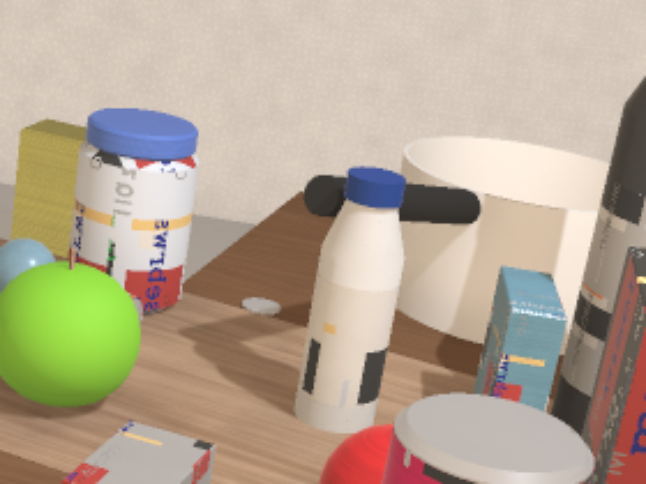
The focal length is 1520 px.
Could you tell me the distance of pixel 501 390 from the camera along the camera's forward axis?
0.781m

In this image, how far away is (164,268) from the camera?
0.908m

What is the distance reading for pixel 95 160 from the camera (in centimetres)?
88.5

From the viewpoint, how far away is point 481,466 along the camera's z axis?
527mm

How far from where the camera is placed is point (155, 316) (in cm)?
91.8

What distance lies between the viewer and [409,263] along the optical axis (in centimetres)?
98.9
